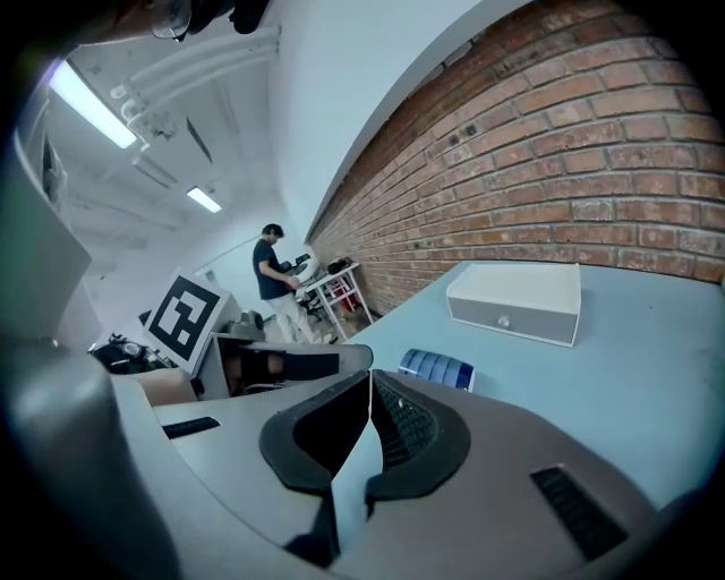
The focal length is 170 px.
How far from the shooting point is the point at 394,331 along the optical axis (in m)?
0.431

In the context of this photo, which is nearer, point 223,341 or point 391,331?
point 223,341

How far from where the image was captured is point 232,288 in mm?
3560

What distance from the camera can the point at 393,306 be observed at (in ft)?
4.915

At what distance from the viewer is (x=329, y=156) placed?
882mm

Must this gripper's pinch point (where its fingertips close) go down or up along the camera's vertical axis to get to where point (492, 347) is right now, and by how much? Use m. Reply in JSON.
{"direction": "down", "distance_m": 0.053}

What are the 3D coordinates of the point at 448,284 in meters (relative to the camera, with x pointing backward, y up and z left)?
(-0.525, 0.006, -0.253)

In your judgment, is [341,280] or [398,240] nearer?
[398,240]

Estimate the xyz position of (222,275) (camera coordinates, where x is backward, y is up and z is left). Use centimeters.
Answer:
(-342.0, 26.6, 359.6)

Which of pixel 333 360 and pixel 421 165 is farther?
pixel 421 165

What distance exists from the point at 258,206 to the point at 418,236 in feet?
14.421

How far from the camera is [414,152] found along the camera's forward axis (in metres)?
0.571

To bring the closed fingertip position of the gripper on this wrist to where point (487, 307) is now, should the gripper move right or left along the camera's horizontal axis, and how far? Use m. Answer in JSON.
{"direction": "right", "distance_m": 0.219}

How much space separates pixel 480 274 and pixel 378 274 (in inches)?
44.03

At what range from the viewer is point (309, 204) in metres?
1.782

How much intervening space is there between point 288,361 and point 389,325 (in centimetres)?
37.1

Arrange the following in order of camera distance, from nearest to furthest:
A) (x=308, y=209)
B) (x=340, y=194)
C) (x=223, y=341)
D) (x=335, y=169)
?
1. (x=223, y=341)
2. (x=335, y=169)
3. (x=340, y=194)
4. (x=308, y=209)

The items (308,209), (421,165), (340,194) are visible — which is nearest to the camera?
(421,165)

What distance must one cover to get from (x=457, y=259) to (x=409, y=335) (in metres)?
0.464

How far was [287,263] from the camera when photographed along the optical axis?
2809 mm

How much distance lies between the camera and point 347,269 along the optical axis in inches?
64.17

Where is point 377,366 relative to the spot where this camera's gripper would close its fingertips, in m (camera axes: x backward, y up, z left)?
(-0.234, -0.115, -0.024)

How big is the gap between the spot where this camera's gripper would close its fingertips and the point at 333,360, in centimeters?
3.4

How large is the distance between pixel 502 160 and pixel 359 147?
0.650 metres

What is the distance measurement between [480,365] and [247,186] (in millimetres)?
4566

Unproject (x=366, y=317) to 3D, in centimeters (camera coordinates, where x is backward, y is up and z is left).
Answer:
(-215.8, -39.7, 4.2)

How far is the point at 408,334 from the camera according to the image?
0.395 metres
